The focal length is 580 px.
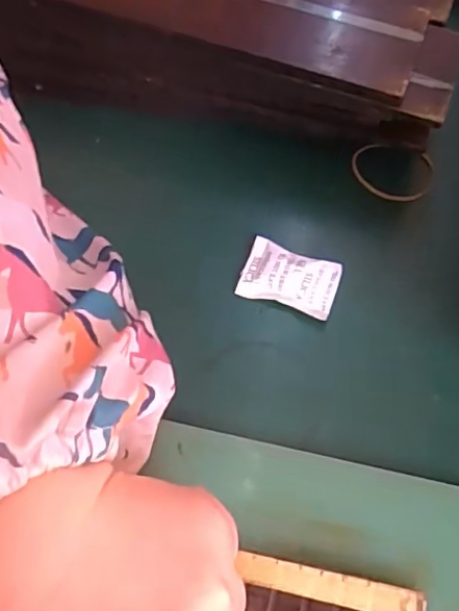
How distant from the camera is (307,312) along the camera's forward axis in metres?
0.286

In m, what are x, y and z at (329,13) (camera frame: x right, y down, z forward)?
(0.051, -0.150, 0.288)

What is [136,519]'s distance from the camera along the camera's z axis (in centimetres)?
19.1

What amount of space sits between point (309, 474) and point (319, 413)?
2.8 cm

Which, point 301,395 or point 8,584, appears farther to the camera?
point 301,395

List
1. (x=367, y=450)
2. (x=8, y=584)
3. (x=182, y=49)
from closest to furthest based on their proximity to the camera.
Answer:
(x=8, y=584) < (x=367, y=450) < (x=182, y=49)

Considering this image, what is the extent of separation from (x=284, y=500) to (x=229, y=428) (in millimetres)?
39

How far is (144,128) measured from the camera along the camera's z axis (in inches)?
13.14

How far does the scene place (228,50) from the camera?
0.279 metres

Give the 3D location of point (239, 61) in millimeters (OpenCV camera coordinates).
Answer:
(5, -118, 279)

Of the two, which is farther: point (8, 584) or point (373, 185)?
point (373, 185)

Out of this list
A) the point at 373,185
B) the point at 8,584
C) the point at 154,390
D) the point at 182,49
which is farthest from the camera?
the point at 373,185

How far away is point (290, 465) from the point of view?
25.3 centimetres

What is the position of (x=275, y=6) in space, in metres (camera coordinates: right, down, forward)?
(0.023, -0.151, 0.288)

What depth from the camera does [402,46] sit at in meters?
0.281

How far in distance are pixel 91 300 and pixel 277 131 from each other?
0.499ft

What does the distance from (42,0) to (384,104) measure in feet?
0.593

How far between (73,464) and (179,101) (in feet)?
0.676

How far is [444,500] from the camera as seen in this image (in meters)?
0.242

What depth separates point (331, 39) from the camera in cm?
28.0

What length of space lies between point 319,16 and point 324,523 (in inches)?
9.51

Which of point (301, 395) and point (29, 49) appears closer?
point (301, 395)

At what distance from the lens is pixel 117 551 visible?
18.3 centimetres
